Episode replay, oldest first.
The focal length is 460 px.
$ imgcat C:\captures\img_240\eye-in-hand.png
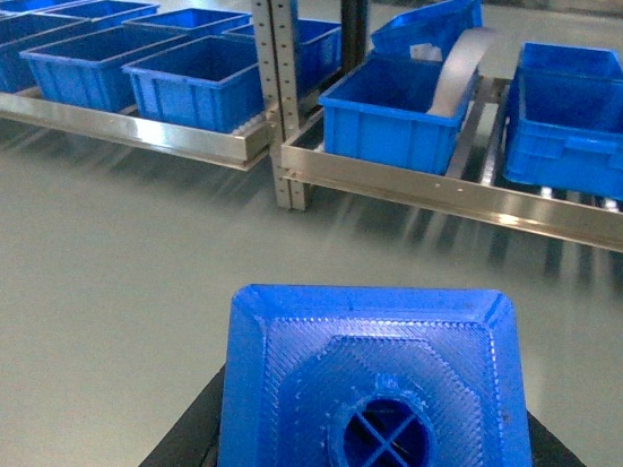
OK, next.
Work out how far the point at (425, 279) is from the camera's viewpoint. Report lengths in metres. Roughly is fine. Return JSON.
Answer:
{"value_m": 1.4}
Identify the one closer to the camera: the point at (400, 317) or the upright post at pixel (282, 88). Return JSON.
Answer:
{"value": "point at (400, 317)"}
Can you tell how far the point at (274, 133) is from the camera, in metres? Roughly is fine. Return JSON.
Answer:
{"value_m": 1.4}
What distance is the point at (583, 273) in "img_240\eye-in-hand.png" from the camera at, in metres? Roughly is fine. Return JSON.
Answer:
{"value_m": 1.4}
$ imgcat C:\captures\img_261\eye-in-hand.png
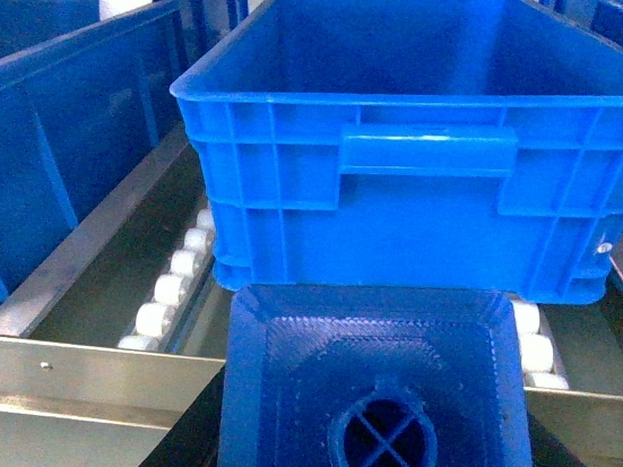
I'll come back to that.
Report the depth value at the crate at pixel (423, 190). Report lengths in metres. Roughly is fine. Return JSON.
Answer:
{"value_m": 0.3}
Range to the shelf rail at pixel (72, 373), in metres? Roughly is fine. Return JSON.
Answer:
{"value_m": 0.3}
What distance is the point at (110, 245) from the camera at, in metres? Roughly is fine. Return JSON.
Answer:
{"value_m": 0.4}
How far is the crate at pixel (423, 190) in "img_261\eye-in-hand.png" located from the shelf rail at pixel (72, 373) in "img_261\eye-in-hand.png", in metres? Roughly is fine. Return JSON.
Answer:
{"value_m": 0.3}
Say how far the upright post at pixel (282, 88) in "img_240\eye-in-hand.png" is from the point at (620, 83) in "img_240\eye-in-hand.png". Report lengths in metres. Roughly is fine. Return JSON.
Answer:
{"value_m": 1.0}
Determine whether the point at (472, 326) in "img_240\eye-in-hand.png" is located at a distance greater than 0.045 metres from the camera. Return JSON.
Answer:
{"value": true}
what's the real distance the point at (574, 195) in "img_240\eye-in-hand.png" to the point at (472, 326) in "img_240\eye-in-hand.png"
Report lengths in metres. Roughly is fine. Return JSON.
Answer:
{"value_m": 1.3}
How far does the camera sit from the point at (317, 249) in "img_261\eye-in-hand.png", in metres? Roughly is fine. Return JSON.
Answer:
{"value_m": 0.3}
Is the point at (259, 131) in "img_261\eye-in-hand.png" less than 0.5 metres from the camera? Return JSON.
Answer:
{"value": true}
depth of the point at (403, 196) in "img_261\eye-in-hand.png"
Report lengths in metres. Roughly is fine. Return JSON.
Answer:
{"value_m": 0.3}
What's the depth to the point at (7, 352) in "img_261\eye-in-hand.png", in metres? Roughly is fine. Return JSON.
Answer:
{"value_m": 0.3}
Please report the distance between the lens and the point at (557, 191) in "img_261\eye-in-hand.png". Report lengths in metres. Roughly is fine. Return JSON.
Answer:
{"value_m": 0.3}
